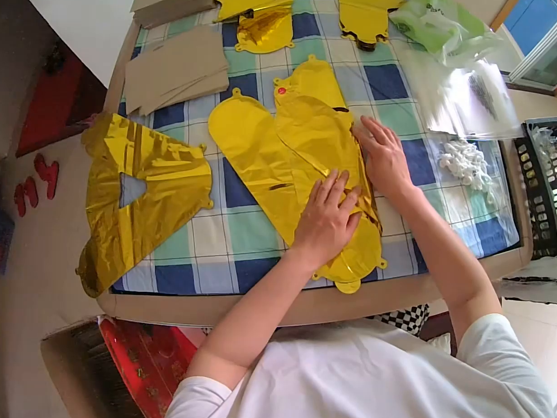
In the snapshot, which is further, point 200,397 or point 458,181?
point 458,181

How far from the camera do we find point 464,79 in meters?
0.484

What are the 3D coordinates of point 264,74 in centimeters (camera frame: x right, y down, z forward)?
(-3.0, -26.1, 49.8)

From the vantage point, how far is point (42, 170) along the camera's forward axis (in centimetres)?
137.4

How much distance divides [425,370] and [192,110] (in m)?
0.558

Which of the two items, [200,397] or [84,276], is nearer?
[200,397]

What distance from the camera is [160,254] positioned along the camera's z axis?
0.448m

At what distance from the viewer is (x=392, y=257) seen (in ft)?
1.394

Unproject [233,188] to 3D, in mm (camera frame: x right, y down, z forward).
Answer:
(-75, -34, 461)

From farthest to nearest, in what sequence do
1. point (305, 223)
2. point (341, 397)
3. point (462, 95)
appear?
point (462, 95)
point (305, 223)
point (341, 397)

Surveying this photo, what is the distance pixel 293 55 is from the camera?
1.655 feet

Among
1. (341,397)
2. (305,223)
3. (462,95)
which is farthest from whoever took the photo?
(462,95)

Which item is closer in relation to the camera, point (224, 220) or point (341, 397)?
point (341, 397)

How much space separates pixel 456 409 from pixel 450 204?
362mm

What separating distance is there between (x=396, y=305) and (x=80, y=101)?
132.0 cm

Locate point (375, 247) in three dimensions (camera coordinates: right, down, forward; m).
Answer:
(0.155, 0.063, 0.429)

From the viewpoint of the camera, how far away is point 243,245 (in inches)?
17.41

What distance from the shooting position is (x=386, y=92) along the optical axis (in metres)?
0.486

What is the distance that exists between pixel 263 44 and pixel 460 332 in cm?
63.4

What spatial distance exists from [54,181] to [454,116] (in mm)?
2088

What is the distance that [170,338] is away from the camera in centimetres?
66.6

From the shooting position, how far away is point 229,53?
1.703 feet

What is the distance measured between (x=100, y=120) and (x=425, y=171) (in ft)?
2.267
